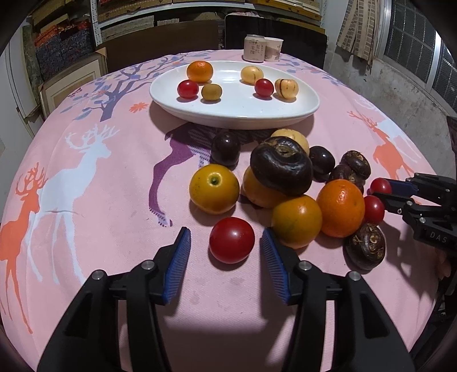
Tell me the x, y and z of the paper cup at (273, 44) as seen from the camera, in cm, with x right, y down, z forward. (14.8, -44.6, 39.4)
